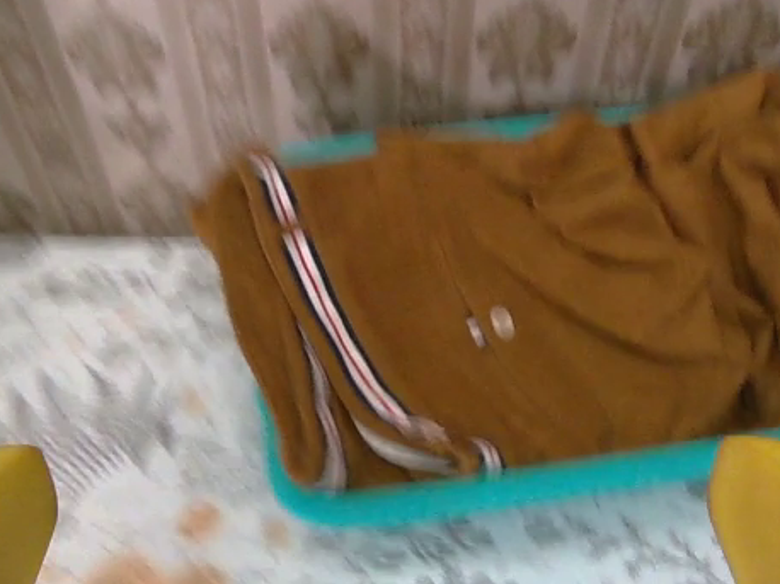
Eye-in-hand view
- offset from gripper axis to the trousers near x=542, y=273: 4.2 inches right, 5.3 inches down
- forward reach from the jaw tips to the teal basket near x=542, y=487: 5.5 inches
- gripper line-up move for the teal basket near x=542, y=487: 2.8 inches right, 6.0 inches down
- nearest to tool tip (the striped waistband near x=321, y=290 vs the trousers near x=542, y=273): the striped waistband
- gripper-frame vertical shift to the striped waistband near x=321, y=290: 4.3 inches down
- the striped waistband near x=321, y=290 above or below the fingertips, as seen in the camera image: above
